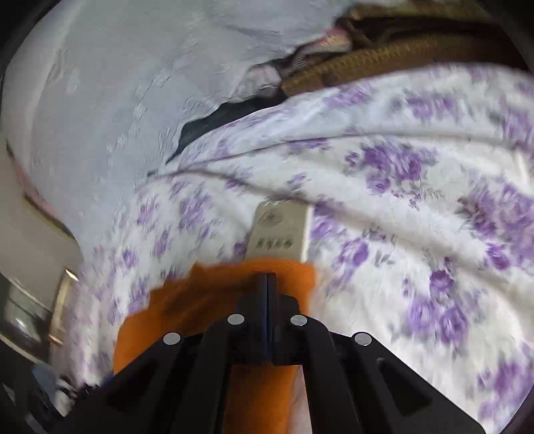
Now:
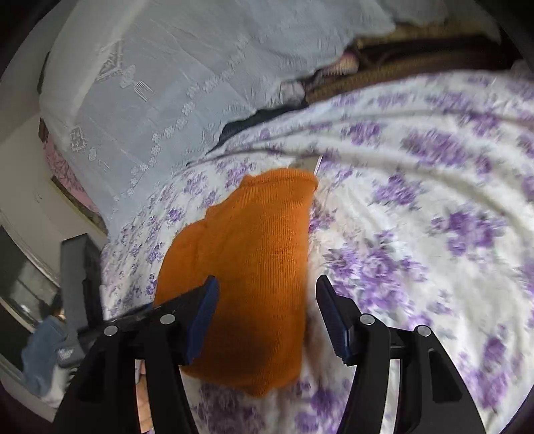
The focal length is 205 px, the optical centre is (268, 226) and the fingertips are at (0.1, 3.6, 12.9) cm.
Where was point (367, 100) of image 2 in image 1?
[389, 102]
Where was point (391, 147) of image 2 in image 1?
[440, 210]
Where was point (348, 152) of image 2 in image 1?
[361, 211]
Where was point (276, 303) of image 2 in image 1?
out of view
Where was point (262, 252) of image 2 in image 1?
out of view
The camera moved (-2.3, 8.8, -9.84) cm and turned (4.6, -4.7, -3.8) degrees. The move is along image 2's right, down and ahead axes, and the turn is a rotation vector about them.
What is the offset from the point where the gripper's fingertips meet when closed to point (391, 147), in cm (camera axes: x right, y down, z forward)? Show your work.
Match in image 1: (440, 210)
Lens distortion: too large to triangulate
Depth ≈ 17.7 cm
Right of the camera ≈ 13.0 cm
Down from the camera ≈ -8.3 cm
Offset = (right, down, depth) - fingertips = (13.0, -8.3, 17.7) - (0.1, 3.6, 12.9) = (12.9, -11.9, 4.8) cm
Between the fingers? no
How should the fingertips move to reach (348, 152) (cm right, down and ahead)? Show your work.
Match in image 1: (361, 211)
Lens distortion: too large to triangulate
Depth ≈ 21.3 cm
Right of the camera ≈ 9.2 cm
Down from the camera ≈ -8.6 cm
Offset = (right, down, depth) - fingertips = (9.2, -8.6, 21.3) - (0.1, 3.6, 12.9) = (9.1, -12.2, 8.4) cm
Between the fingers? no
